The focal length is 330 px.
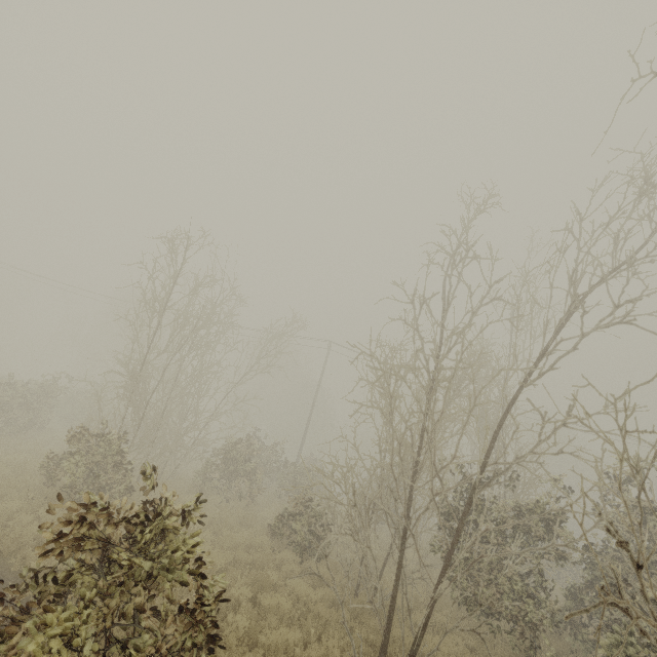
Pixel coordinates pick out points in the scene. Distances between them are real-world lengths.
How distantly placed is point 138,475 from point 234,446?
4.42m

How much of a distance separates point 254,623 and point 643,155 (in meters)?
13.2

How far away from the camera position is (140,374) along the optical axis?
1230 centimetres

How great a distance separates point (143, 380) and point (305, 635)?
1032 cm

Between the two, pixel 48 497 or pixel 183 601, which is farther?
pixel 48 497

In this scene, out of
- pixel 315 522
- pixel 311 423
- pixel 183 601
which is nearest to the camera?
pixel 183 601

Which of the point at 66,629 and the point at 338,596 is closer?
the point at 66,629

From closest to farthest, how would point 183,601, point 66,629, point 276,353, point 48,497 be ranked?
point 66,629 → point 183,601 → point 48,497 → point 276,353

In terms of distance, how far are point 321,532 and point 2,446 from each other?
14378 millimetres

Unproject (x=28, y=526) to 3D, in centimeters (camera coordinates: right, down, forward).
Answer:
(-715, 470, 782)

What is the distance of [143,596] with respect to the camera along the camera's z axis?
11.5 ft

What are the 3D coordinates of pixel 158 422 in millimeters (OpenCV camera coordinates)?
(-7115, 3934, 13758)

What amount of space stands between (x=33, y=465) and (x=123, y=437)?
4.82 m

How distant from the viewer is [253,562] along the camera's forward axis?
1023cm

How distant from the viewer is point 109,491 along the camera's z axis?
34.3 ft

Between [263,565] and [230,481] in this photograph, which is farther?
[230,481]

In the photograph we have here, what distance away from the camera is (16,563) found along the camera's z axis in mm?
6656

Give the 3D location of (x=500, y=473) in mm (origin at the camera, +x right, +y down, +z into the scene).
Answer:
(3472, 2933, 6633)

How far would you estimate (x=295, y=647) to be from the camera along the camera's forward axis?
618 centimetres

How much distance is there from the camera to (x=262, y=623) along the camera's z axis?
6.77m
